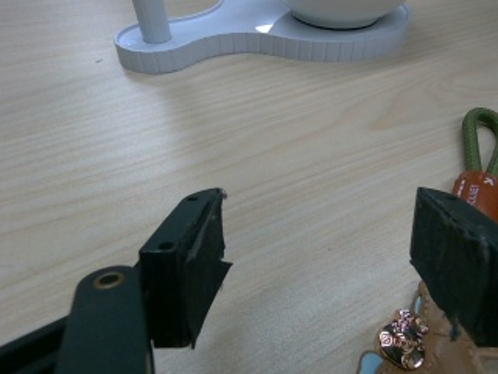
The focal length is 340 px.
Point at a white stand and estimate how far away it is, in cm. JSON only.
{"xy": [243, 27], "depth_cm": 25.7}
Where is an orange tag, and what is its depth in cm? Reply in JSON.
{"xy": [481, 189], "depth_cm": 14.9}
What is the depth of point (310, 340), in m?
0.113
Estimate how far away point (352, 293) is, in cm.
12.5
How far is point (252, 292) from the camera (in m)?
0.124
